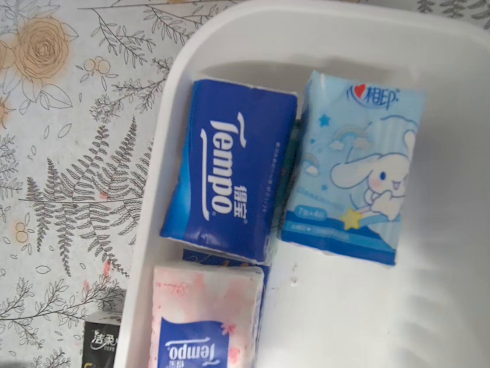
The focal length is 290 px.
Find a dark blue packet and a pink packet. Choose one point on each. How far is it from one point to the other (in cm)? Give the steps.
Dark blue packet: pixel (230, 169), depth ≈ 13.1 cm
Pink packet: pixel (201, 355), depth ≈ 13.1 cm
Gap in the image plane ≈ 7.8 cm
Depth gap = 13.1 - 13.1 = 0.0 cm
Distance = √(gap in the image plane² + depth gap²) = √(7.8² + 0.0²) = 7.8 cm
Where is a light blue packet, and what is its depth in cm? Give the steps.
Position in the image: (355, 165)
Opposite edges: (300, 158), (407, 178)
Size in the image = √((407 - 300)² + (178 - 158)²) = 109 px
True size ≈ 4.6 cm
Distance = focal length · true size / size in the image = 290 · 4.6 / 109 = 12.2 cm
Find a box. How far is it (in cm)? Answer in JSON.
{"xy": [405, 328], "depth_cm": 18.2}
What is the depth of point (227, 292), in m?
0.131
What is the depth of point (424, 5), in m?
0.184
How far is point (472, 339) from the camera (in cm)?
13.5
